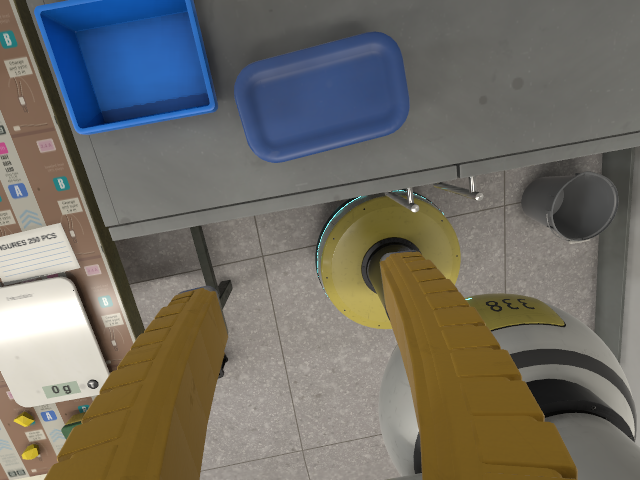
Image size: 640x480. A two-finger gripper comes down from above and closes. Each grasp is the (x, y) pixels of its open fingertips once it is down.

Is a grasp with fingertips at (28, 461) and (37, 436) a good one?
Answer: Yes

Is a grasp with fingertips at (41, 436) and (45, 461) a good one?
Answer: No

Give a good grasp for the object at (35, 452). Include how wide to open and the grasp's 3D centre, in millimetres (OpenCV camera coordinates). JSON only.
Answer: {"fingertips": [[26, 460], [39, 437]], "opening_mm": 61, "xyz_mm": [-529, 387, 640]}

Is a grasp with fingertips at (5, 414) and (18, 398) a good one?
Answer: No

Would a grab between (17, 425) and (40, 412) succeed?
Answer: Yes

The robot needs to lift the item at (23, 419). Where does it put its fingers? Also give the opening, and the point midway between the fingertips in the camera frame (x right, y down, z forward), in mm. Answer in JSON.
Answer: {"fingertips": [[16, 406], [37, 429]], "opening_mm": 56, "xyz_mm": [-527, 321, 623]}

